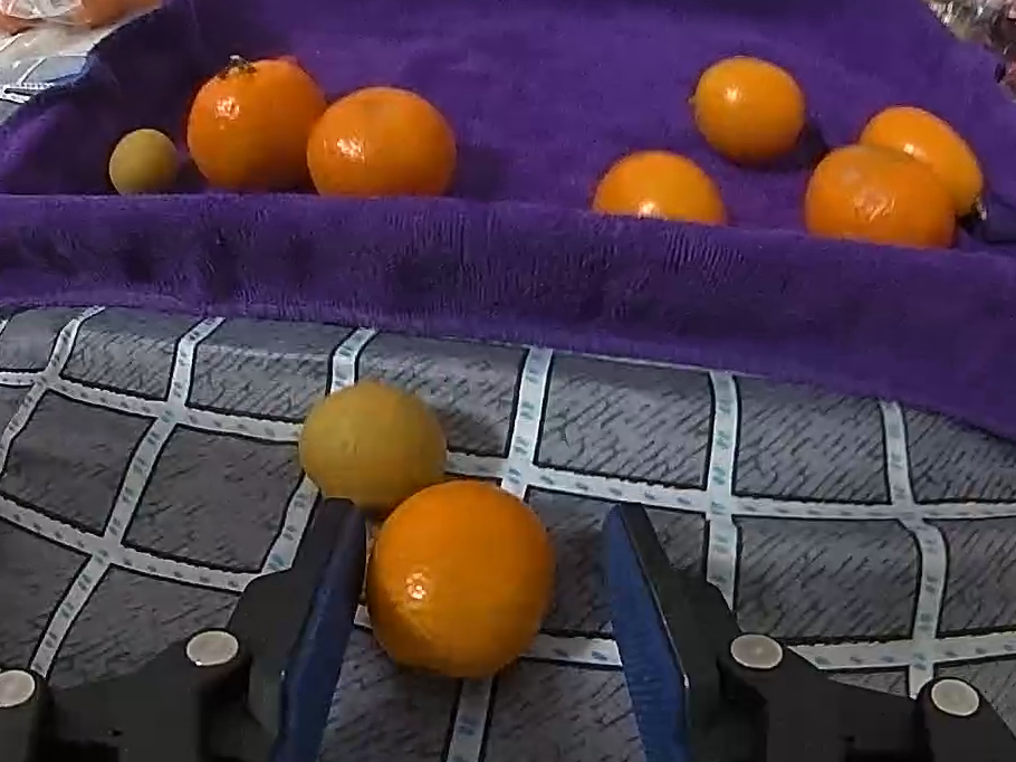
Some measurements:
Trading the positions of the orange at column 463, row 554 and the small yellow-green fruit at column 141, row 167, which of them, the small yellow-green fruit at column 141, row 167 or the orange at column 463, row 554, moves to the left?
the orange
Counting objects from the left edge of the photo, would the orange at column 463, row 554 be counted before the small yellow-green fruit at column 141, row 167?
no
